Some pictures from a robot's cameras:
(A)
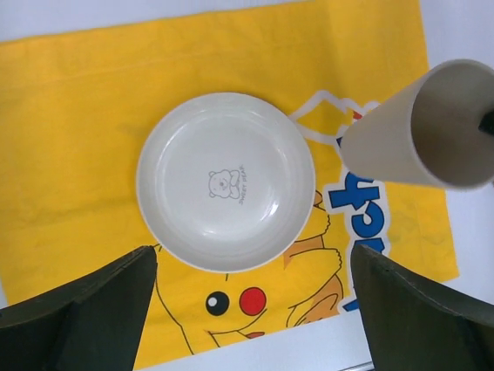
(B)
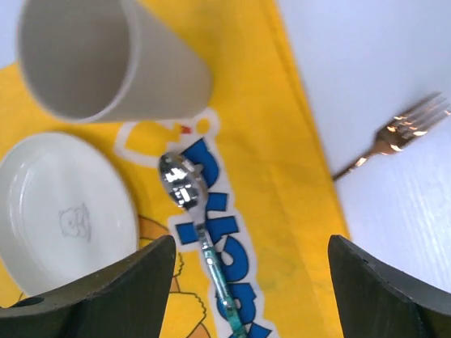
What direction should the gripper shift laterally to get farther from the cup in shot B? Right.
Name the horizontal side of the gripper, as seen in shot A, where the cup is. Right.
